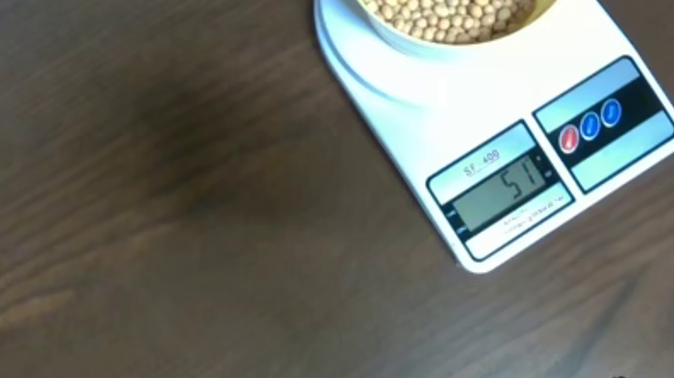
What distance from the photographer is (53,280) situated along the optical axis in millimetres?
330

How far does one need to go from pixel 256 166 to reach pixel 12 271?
0.16 meters

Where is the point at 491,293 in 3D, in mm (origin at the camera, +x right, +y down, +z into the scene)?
(89, 60, 314)

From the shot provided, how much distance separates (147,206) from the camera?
0.34 metres

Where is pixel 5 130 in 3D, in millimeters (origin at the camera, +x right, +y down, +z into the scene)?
(-211, -37, 355)

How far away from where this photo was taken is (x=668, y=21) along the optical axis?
0.35m

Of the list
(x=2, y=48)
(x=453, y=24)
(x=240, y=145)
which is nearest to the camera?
(x=453, y=24)

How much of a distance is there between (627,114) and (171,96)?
0.27 meters

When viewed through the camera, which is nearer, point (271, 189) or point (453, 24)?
point (453, 24)

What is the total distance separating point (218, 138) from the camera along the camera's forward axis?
1.134ft

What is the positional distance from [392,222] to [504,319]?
0.278 feet

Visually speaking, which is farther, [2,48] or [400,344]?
[2,48]

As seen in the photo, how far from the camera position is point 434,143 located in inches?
12.36

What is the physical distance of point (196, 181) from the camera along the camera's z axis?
1.115ft

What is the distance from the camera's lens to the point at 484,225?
307 millimetres

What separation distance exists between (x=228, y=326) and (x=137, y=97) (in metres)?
0.16

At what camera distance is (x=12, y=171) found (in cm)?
34.8

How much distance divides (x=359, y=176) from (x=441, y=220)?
0.06 m

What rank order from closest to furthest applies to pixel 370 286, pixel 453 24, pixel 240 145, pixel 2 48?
pixel 453 24 → pixel 370 286 → pixel 240 145 → pixel 2 48

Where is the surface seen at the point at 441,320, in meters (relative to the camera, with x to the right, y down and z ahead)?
(0.060, 0.076, 0.312)

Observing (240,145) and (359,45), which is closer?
(359,45)

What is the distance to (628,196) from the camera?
323 millimetres

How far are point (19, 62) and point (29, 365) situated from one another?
0.19 meters
